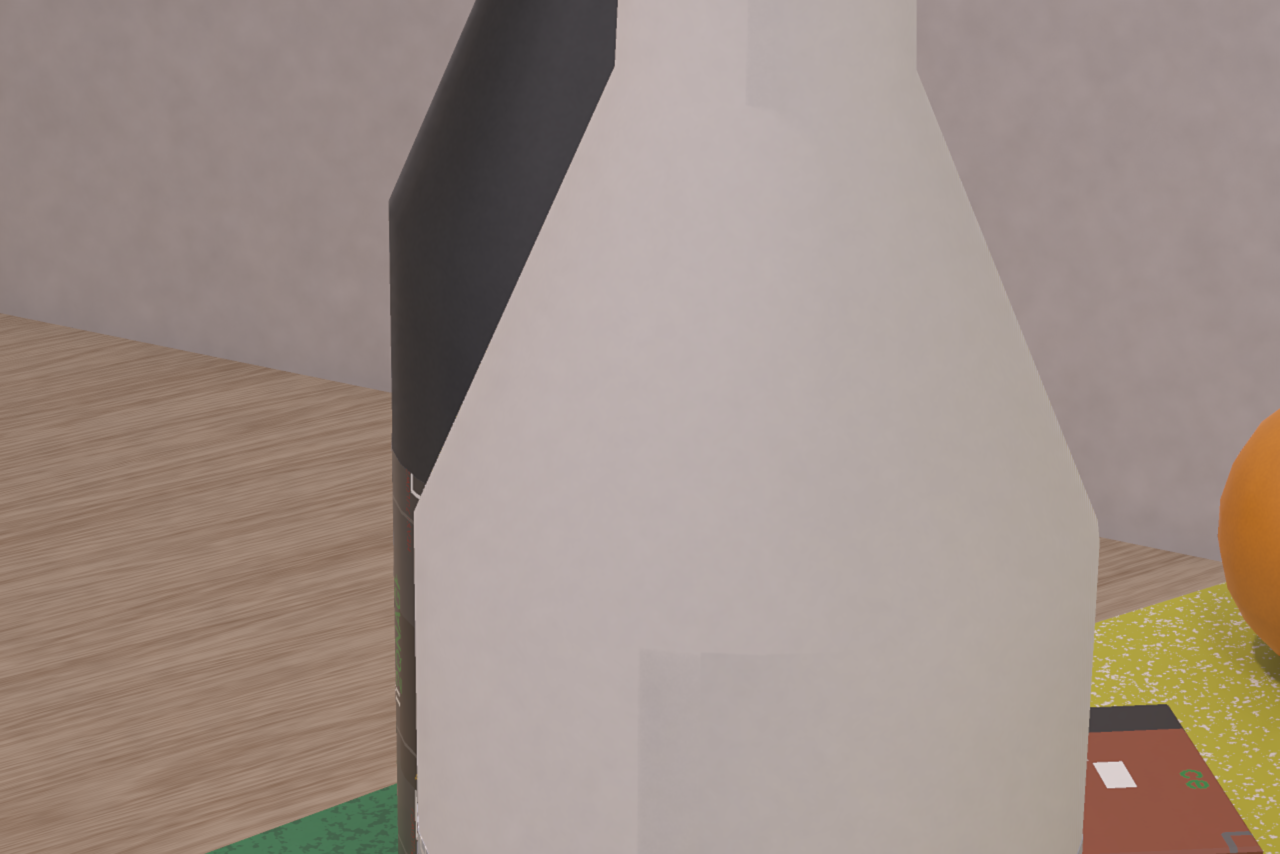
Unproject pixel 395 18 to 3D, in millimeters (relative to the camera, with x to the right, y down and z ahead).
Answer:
(-245, -409, 3427)

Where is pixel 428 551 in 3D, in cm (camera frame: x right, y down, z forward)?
(-2.3, 1.3, 36.8)

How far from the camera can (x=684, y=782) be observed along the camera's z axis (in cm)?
35.0

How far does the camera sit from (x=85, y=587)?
3061 millimetres

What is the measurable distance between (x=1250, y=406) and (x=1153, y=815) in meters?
2.457

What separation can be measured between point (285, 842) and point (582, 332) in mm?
299

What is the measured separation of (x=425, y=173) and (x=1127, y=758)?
10.64 inches

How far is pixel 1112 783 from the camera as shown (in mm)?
685

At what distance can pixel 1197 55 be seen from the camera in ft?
9.882

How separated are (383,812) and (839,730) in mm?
309

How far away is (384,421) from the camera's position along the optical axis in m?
3.483

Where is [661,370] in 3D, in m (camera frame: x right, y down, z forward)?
(0.002, -0.006, 0.348)

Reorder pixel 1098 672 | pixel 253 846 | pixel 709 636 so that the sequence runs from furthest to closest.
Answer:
pixel 1098 672
pixel 253 846
pixel 709 636

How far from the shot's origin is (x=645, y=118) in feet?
1.158

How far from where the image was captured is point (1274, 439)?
779mm

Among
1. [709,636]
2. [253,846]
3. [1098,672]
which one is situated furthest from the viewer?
[1098,672]

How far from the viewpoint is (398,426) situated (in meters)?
0.498

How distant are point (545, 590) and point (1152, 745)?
37.2cm

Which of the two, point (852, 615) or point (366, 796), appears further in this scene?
point (366, 796)

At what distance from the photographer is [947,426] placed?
0.352 m

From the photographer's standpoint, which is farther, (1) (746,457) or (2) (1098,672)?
(2) (1098,672)

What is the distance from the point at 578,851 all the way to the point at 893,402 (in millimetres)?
58

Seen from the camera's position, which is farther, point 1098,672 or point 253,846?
point 1098,672
